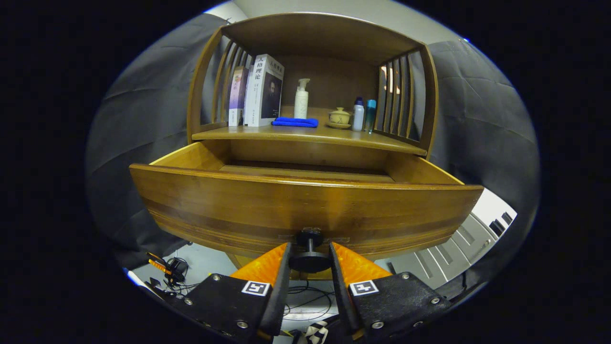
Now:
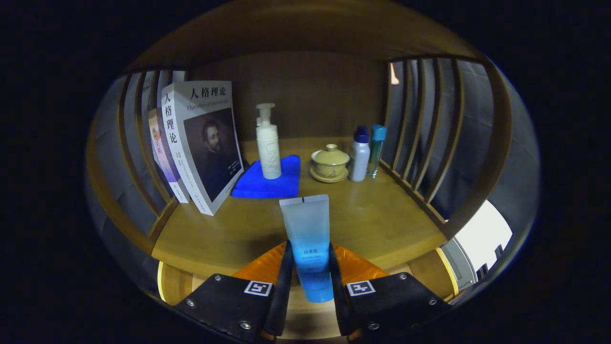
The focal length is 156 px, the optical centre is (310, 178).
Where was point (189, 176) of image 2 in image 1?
[257, 97]
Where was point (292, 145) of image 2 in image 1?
[314, 111]
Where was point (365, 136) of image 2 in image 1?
[361, 102]
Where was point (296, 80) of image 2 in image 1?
[322, 73]
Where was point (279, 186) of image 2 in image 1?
[305, 120]
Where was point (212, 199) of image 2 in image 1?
[261, 118]
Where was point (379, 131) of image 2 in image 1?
[371, 101]
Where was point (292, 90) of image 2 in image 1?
[319, 79]
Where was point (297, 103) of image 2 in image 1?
[321, 87]
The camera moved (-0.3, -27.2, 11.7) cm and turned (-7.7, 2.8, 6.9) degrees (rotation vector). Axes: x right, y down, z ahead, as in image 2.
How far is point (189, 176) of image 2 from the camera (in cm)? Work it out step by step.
In image 1: (257, 97)
Lens distortion: too large to triangulate
Estimated depth ≈ 19.1 cm
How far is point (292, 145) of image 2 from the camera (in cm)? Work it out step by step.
In image 1: (314, 111)
Lens distortion: too large to triangulate
Estimated depth ≈ 41.3 cm
